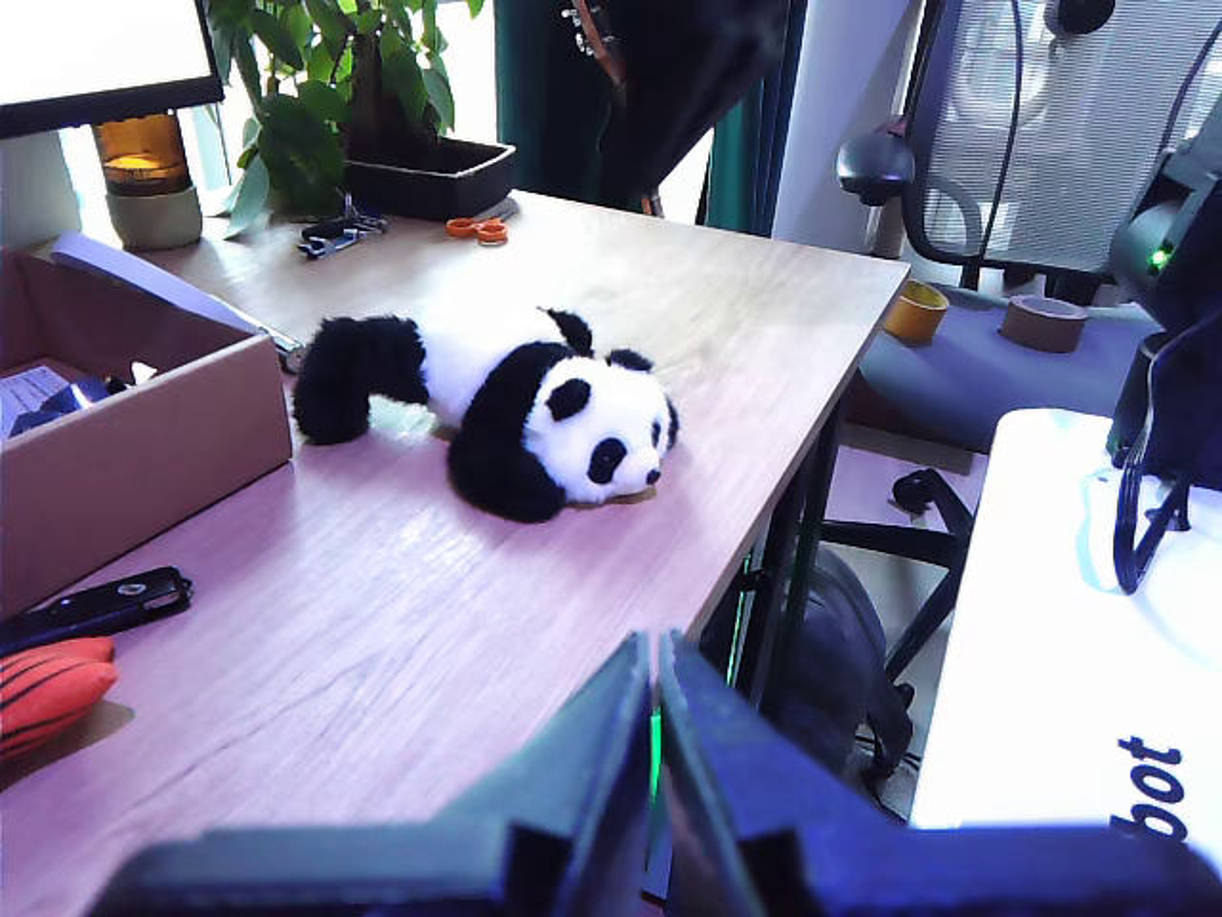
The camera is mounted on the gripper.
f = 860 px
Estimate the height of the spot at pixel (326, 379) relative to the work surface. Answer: approx. 3.4 cm
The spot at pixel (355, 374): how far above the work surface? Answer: approx. 3.5 cm
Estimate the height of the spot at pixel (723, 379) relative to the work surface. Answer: approx. 0.0 cm
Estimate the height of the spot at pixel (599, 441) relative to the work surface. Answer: approx. 3.2 cm
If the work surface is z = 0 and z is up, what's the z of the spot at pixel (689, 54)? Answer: approx. 18.6 cm
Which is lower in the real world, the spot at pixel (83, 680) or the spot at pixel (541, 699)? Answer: the spot at pixel (541, 699)
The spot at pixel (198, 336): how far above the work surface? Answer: approx. 5.2 cm
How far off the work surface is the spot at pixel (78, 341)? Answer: approx. 2.0 cm
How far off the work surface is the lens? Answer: approx. 23.5 cm
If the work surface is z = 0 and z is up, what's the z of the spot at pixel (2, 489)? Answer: approx. 5.3 cm
